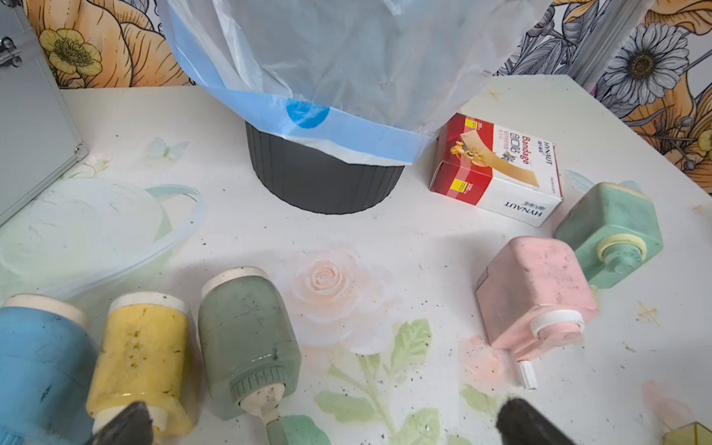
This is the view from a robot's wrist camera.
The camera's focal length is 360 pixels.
> What is the distance between the camera and the spot at pixel column 528, row 154, in metres?
0.447
> Work out how far the spot at pixel column 480, row 143 is from the camera's viewpoint. (Unit: metres)
0.445
> What's the depth of the spot at pixel column 212, row 117 in this frame, in metres?
0.456
> Say the depth of the spot at pixel column 145, row 358. (Unit: metres)
0.187
